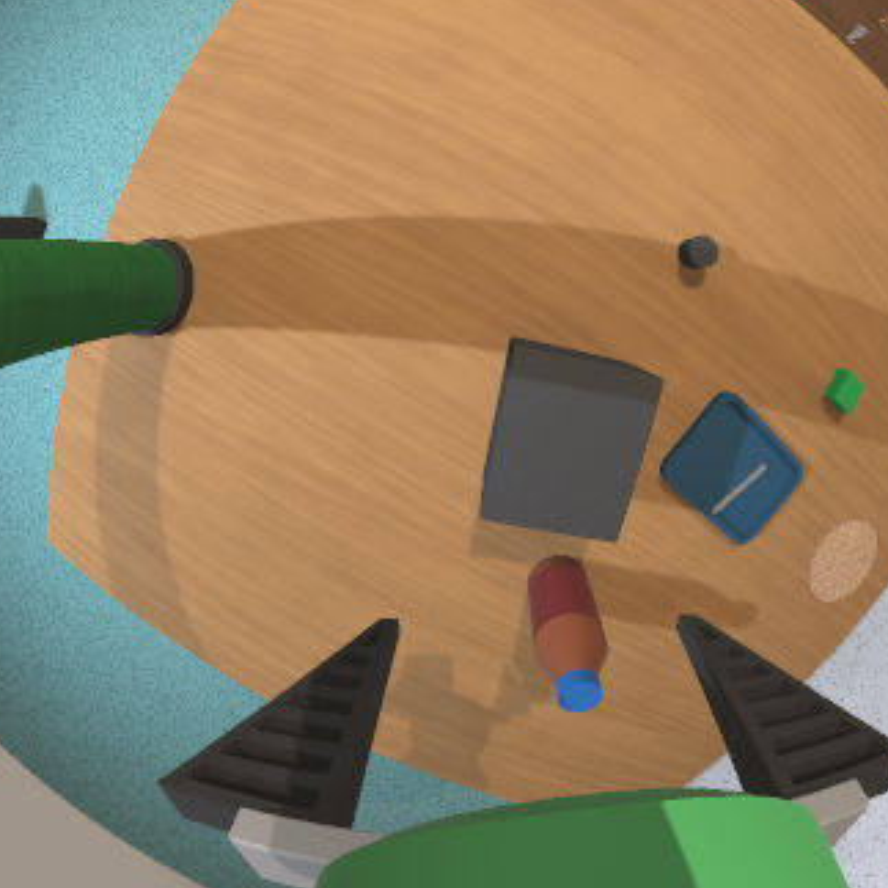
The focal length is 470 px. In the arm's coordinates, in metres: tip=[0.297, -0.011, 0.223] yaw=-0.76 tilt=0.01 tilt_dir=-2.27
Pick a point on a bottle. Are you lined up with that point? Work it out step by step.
Bottle: pixel (567, 630)
Spot straight below the gripper: (514, 421)
Gap right in the image ≈ 0.039 m
Gap up in the image ≈ -0.146 m
Image right, in the arm's axes = (cos(yaw), sin(yaw)) = (cos(-0.76), sin(-0.76)) = (0.725, -0.689)
Image up, in the arm's axes = (-sin(yaw), cos(yaw)) = (0.689, 0.725)
Move = gap right × image right + gap up × image up = 0.039 × (0.725, -0.689) + (-0.146) × (0.689, 0.725) = (-0.072, -0.133) m
Target = tip + move = (0.297, -0.011) + (-0.072, -0.133) = (0.225, -0.144) m
Length of the move = √((-0.072)² + (-0.133)²) = 0.151 m
Lined up (within 0.02 m)? 0.151 ≥ 0.02, so no
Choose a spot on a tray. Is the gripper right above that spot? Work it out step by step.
Tray: pixel (727, 463)
Spot straight below the gripper: (514, 421)
Gap right in the image ≈ 0.192 m
Gap up in the image ≈ -0.055 m
Image right, in the arm's axes = (cos(yaw), sin(yaw)) = (cos(-0.76), sin(-0.76)) = (0.725, -0.689)
Image up, in the arm's axes = (-sin(yaw), cos(yaw)) = (0.689, 0.725)
Move = gap right × image right + gap up × image up = 0.192 × (0.725, -0.689) + (-0.055) × (0.689, 0.725) = (0.101, -0.172) m
Target = tip + move = (0.297, -0.011) + (0.101, -0.172) = (0.398, -0.183) m
Length of the move = √(0.101² + (-0.172)²) = 0.199 m
Lined up (within 0.02 m)? 0.199 ≥ 0.02, so no
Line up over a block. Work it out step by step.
Block: pixel (845, 391)
Spot straight below the gripper: (514, 421)
Gap right in the image ≈ 0.304 m
Gap up in the image ≈ 0.018 m
Image right, in the arm's axes = (cos(yaw), sin(yaw)) = (cos(-0.76), sin(-0.76)) = (0.725, -0.689)
Image up, in the arm's axes = (-sin(yaw), cos(yaw)) = (0.689, 0.725)
Move = gap right × image right + gap up × image up = 0.304 × (0.725, -0.689) + 0.018 × (0.689, 0.725) = (0.233, -0.196) m
Target = tip + move = (0.297, -0.011) + (0.233, -0.196) = (0.530, -0.207) m
Length of the move = √(0.233² + (-0.196)²) = 0.304 m
Lined up to begin with (within 0.02 m)? 0.304 ≥ 0.02, so no
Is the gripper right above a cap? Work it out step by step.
Cap: pixel (696, 251)
Spot straight below the gripper: (514, 421)
Gap right in the image ≈ 0.139 m
Gap up in the image ≈ 0.117 m
Image right, in the arm's axes = (cos(yaw), sin(yaw)) = (cos(-0.76), sin(-0.76)) = (0.725, -0.689)
Image up, in the arm's axes = (-sin(yaw), cos(yaw)) = (0.689, 0.725)
Move = gap right × image right + gap up × image up = 0.139 × (0.725, -0.689) + 0.117 × (0.689, 0.725) = (0.181, -0.011) m
Target = tip + move = (0.297, -0.011) + (0.181, -0.011) = (0.478, -0.022) m
Length of the move = √(0.181² + (-0.011)²) = 0.181 m
Lined up (within 0.02 m)? 0.181 ≥ 0.02, so no
